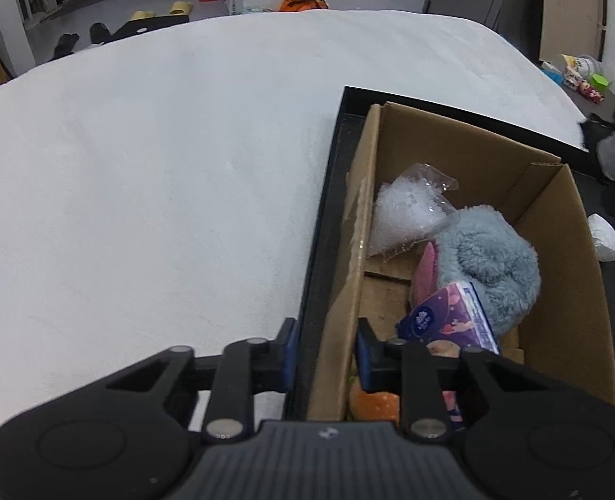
<question>Which is the more faraway one, point (57, 376) or point (584, 455)?</question>
<answer>Point (57, 376).</answer>
<question>How much distance separates the camera from point (51, 166)? I need it in inches. A rough figure will do.</question>
<answer>12 in.</answer>
<question>Need depth of point (327, 126) from the camera. I need it in inches. A rough figure will do.</question>
<answer>13 in.</answer>
<question>Give me the range from the camera to point (224, 147). I need it in inches. A rough figure will do.</question>
<answer>12 in.</answer>
